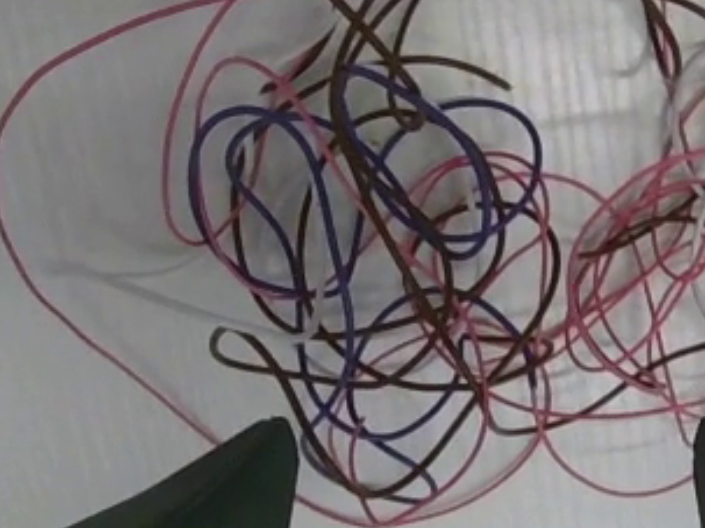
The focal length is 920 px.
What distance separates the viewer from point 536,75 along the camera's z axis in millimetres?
226

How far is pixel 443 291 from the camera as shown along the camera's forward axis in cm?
23.5

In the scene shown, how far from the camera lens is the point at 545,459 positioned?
248mm

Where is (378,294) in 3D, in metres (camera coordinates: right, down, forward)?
(0.005, 0.008, 0.238)

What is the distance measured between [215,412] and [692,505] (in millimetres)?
139

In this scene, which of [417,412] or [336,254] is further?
[417,412]

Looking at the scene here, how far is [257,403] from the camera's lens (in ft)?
0.80

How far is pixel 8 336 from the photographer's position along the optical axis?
0.784 ft

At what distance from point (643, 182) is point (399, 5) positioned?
7.6cm

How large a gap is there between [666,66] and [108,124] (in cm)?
13.8

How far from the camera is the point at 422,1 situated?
22.3 cm

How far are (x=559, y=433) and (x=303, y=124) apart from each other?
0.11 meters

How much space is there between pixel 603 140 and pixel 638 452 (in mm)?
89

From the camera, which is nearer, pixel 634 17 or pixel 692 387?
pixel 634 17

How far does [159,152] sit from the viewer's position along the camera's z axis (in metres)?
0.23

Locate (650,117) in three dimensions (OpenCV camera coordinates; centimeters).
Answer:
(7.5, -3.8, 22.9)

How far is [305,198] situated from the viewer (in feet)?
0.76

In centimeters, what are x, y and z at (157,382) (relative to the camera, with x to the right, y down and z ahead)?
(-5.1, 3.1, 24.2)

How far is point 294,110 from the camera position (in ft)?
0.75

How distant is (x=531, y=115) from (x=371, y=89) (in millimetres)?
40
